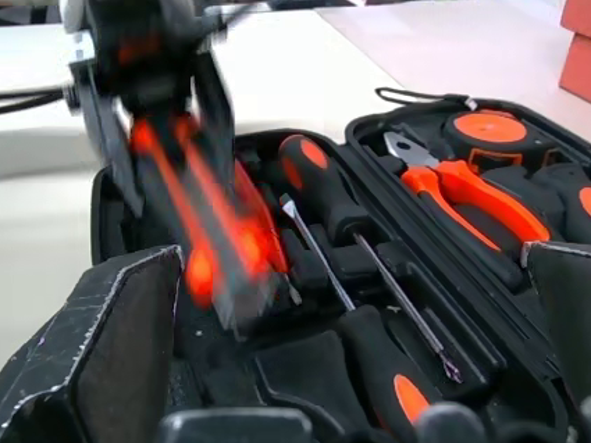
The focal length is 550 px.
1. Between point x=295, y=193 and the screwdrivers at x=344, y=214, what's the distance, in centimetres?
3.7cm.
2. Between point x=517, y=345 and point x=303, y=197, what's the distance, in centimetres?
13.3cm.
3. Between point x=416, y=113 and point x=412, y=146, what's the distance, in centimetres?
3.7cm.
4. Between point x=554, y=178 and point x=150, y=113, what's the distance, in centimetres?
22.1cm.
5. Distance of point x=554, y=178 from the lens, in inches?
12.1in.
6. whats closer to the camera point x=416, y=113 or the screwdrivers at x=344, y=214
The screwdrivers at x=344, y=214.
